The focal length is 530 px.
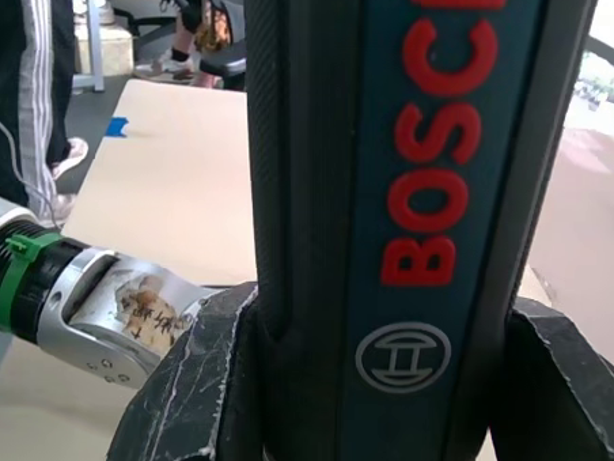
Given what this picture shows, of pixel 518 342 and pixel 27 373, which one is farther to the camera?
pixel 27 373

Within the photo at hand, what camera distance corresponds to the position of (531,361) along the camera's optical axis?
7.0cm

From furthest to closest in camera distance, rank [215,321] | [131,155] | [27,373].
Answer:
1. [131,155]
2. [27,373]
3. [215,321]

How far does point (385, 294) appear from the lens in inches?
2.36

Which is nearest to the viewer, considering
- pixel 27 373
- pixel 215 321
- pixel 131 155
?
pixel 215 321

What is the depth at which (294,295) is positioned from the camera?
0.210 feet

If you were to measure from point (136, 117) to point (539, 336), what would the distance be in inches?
22.93

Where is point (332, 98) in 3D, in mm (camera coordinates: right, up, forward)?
(3, 13, 54)

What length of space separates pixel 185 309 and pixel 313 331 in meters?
0.213

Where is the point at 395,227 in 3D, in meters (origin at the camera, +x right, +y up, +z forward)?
(0.010, 0.000, 0.057)

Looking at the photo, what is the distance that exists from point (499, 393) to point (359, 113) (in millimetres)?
49

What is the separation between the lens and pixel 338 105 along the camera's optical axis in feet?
0.177

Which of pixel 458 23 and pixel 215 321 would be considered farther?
pixel 215 321

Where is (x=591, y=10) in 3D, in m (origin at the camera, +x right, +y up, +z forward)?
(0.030, 0.023, 0.054)

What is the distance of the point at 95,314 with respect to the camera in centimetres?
25.6

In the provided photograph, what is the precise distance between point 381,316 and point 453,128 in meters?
0.023

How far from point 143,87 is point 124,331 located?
1.539ft

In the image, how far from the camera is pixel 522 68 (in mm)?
53

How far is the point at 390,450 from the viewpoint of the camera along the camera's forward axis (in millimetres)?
72

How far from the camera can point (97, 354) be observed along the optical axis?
256 mm

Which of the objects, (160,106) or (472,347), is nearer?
(472,347)

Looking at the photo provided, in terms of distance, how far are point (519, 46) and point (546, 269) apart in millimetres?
458

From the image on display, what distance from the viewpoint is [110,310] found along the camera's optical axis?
258mm
